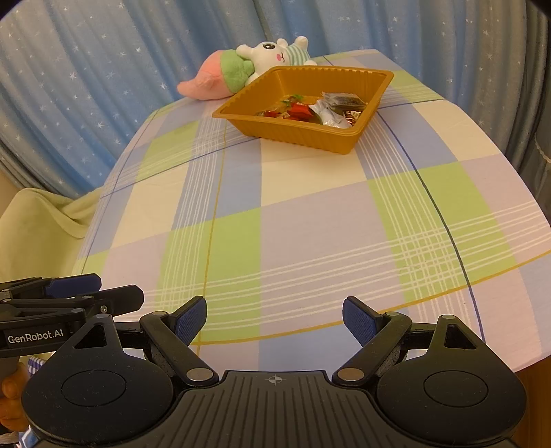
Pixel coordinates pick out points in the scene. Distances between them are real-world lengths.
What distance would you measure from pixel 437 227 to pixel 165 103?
95.0 cm

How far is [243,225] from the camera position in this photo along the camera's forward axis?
1.121ft

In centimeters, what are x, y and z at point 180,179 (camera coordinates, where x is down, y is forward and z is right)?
(-11.1, 45.5, -17.6)

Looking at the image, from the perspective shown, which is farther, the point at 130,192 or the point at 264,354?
the point at 130,192

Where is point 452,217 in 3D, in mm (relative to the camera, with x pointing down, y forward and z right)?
(-25, 253, 211)

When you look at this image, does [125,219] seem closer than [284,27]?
Yes

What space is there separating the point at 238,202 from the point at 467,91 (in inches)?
46.98

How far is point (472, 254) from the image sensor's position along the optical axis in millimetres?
221

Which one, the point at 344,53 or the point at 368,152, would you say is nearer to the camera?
the point at 368,152

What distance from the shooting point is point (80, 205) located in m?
1.039

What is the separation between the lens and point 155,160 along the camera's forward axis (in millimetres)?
539

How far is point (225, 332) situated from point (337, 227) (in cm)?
17.5

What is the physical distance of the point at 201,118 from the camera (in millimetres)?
590

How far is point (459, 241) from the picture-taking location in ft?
0.770

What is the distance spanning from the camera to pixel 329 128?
0.304 m

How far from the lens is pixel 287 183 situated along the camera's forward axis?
36.2cm

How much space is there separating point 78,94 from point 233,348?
1.095 meters
